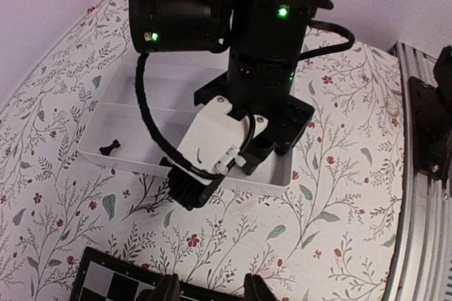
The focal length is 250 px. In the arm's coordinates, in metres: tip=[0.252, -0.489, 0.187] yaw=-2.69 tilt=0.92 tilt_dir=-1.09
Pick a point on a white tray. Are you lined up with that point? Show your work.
White tray: pixel (174, 74)
Spot straight below the gripper: (220, 280)
Error right in the image: about -0.066 m
Error up in the image: about 0.292 m
Image right, in the arm's axes = (cos(yaw), sin(yaw)) = (cos(-2.69), sin(-2.69)) = (-0.900, -0.436)
Image up, in the arm's axes = (-sin(yaw), cos(yaw)) = (0.436, -0.900)
Move = error right * image right + error up * image up = -0.066 * (-0.900, -0.436) + 0.292 * (0.436, -0.900) = (0.187, -0.234) m
Goal = tip + move = (0.252, -0.489) + (0.187, -0.234) = (0.439, -0.723) m
Distance to move = sqrt(0.187^2 + (-0.234)^2) = 0.300 m
Lined up (within 0.02 m)? 0.300 >= 0.02, so no
